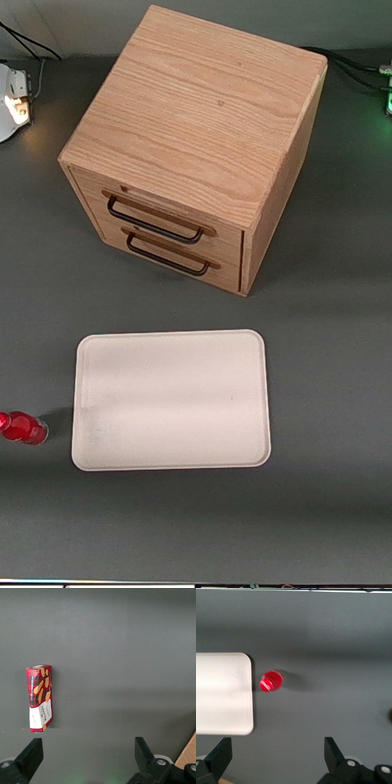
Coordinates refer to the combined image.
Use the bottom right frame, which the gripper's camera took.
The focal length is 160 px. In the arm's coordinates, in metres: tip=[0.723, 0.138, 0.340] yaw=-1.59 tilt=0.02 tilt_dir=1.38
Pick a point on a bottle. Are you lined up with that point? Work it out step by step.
Bottle: pixel (271, 681)
Going straight down, the gripper lands at: (286, 689)
Error right in the image: about -0.025 m
Error up in the image: about 0.043 m
Image right, in the arm's axes = (cos(yaw), sin(yaw)) = (cos(-1.59), sin(-1.59)) = (-0.019, -1.000)
Image up, in the arm's axes = (-sin(yaw), cos(yaw)) = (1.000, -0.019)
Move = error right * image right + error up * image up = -0.025 * (-0.019, -1.000) + 0.043 * (1.000, -0.019) = (0.043, 0.024) m
Target = tip + move = (0.723, 0.138) + (0.043, 0.024) = (0.766, 0.162) m
Distance to move = sqrt(0.043^2 + 0.024^2) = 0.049 m
Lined up (within 0.02 m)? 0.049 >= 0.02, so no
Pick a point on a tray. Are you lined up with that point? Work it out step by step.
Tray: pixel (203, 693)
Going straight down, the gripper lands at: (286, 689)
Error right in the image: about -0.268 m
Error up in the image: about -0.009 m
Image right, in the arm's axes = (cos(yaw), sin(yaw)) = (cos(-1.59), sin(-1.59)) = (-0.019, -1.000)
Image up, in the arm's axes = (-sin(yaw), cos(yaw)) = (1.000, -0.019)
Move = error right * image right + error up * image up = -0.268 * (-0.019, -1.000) + (-0.009) * (1.000, -0.019) = (-0.004, 0.268) m
Target = tip + move = (0.723, 0.138) + (-0.004, 0.268) = (0.719, 0.406) m
Distance to move = sqrt((-0.004)^2 + 0.268^2) = 0.268 m
Lined up (within 0.02 m)? 0.268 >= 0.02, so no
